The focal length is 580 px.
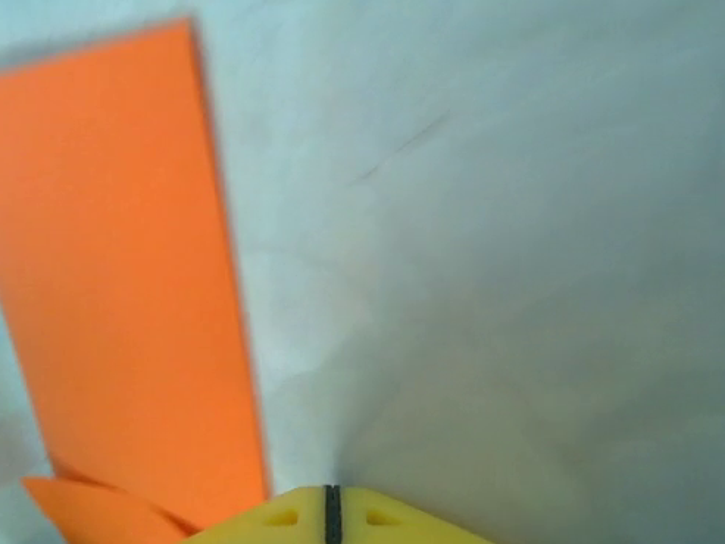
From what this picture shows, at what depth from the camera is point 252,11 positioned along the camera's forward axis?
78mm

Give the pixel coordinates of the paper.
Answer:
(113, 240)

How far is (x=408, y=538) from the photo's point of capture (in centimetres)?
7.1

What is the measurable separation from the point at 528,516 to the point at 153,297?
76 millimetres

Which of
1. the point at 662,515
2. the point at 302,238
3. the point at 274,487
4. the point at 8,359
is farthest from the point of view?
the point at 8,359

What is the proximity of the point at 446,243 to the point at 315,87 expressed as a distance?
0.026 m

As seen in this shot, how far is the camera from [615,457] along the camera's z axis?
63 millimetres

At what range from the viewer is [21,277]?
0.141 meters

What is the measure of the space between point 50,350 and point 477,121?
12.9 cm

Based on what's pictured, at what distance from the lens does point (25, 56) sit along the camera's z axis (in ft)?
0.382

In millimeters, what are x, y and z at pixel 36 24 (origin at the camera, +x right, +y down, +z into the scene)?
(-64, -49, 111)

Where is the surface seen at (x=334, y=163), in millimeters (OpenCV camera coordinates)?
(-4, -14, 76)

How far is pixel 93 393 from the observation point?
136 millimetres

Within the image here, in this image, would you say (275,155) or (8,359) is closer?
(275,155)

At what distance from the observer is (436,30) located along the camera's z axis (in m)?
0.063

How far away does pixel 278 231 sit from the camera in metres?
0.086

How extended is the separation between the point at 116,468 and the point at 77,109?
0.088 m

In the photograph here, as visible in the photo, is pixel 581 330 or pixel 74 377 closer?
pixel 581 330
